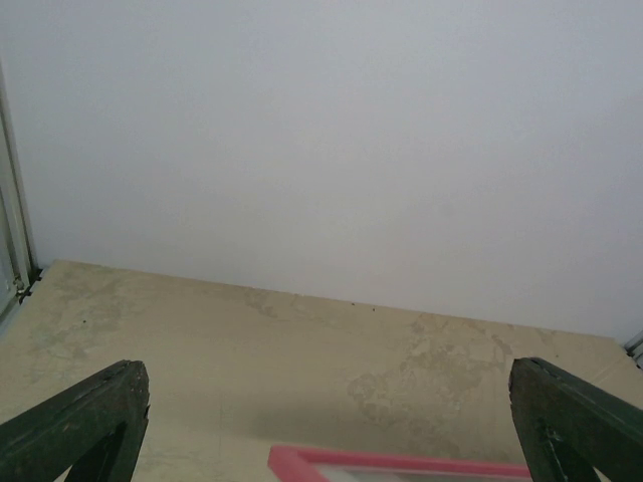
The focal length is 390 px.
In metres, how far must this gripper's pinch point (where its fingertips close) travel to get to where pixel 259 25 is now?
0.42

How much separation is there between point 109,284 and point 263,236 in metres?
0.24

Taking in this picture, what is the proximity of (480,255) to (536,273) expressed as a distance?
0.13m

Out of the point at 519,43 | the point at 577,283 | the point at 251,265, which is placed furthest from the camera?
the point at 577,283

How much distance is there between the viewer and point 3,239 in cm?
51.2

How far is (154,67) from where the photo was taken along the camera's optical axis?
430 mm

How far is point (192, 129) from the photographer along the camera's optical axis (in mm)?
479

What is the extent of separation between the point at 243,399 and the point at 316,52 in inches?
16.93

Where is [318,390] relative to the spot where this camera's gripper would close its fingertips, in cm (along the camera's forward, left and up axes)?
(45.1, 0.7, -17.2)

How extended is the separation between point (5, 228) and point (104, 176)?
148mm

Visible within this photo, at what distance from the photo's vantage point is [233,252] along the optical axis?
61.0 centimetres

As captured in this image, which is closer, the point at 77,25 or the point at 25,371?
the point at 77,25

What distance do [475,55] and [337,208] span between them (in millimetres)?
260

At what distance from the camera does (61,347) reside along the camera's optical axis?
48.5cm

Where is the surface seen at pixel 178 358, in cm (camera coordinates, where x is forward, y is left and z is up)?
(52.1, 19.3, -15.6)

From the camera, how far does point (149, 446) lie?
16.89 inches

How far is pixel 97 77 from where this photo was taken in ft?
1.42

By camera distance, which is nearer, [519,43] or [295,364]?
[519,43]

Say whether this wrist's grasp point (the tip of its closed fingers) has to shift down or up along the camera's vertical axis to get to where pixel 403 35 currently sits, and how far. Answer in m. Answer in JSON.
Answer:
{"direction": "up", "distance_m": 0.263}

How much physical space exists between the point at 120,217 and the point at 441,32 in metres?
0.48

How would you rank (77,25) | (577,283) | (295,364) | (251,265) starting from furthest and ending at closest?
(577,283) → (251,265) → (295,364) → (77,25)

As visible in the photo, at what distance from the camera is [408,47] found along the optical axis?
0.44 metres

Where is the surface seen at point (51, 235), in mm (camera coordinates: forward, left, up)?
(560, 391, 10)

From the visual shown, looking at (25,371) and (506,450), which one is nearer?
(25,371)

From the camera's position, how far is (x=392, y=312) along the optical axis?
2.348 feet

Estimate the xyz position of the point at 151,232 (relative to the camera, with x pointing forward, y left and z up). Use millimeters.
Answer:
(572, 251, 14)

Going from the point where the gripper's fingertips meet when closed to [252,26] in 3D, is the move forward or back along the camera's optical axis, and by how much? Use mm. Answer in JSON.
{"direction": "forward", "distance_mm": 318}
